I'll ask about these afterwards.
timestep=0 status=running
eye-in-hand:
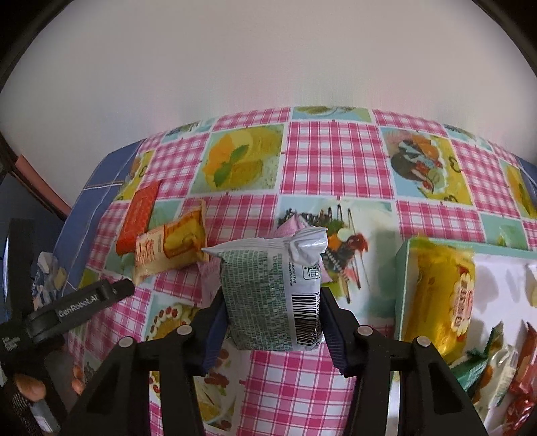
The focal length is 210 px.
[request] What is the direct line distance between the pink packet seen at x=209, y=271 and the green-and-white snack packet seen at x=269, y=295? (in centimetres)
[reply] 8.0
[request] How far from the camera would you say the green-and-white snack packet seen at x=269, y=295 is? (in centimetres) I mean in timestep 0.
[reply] 9.1
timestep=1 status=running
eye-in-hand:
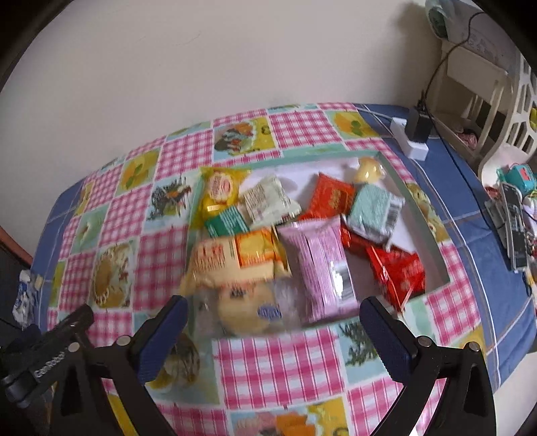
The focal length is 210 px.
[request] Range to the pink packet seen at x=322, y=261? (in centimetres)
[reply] 17.9
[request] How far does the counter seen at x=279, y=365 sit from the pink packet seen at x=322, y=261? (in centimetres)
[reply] 11.3
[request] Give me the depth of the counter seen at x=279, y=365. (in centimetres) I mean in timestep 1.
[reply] 17.7
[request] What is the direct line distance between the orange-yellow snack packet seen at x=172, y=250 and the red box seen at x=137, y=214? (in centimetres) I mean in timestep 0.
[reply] 12.0
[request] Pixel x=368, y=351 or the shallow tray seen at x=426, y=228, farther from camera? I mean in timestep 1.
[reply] shallow tray seen at x=426, y=228
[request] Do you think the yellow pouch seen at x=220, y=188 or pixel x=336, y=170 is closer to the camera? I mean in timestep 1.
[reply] yellow pouch seen at x=220, y=188
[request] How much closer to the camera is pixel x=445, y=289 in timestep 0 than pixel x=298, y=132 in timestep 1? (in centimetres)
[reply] 26.8
